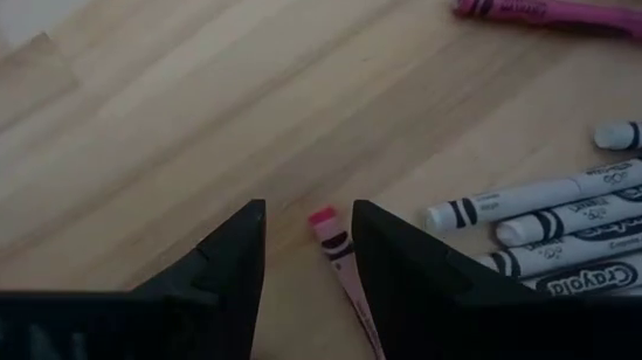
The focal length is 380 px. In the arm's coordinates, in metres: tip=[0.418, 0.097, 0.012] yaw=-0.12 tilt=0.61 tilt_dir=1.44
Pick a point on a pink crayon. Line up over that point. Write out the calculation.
Pink crayon: pixel (336, 257)
Where the gripper would land: (309, 222)
Error right in the image ≈ 0.008 m
Error up in the image ≈ -0.010 m
Image right, in the arm's axes = (cos(yaw), sin(yaw)) = (cos(-0.12), sin(-0.12)) = (0.993, -0.120)
Image up, in the arm's axes = (-sin(yaw), cos(yaw)) = (0.120, 0.993)
Move = error right × image right + error up × image up = 0.008 × (0.993, -0.120) + (-0.010) × (0.120, 0.993) = (0.007, -0.011) m
New position = tip + move = (0.418, 0.097) + (0.007, -0.011) = (0.425, 0.086) m
Length of the move = √(0.007² + (-0.011)²) = 0.013 m
Already lined up (within 0.02 m)? 0.013 < 0.02, so yes
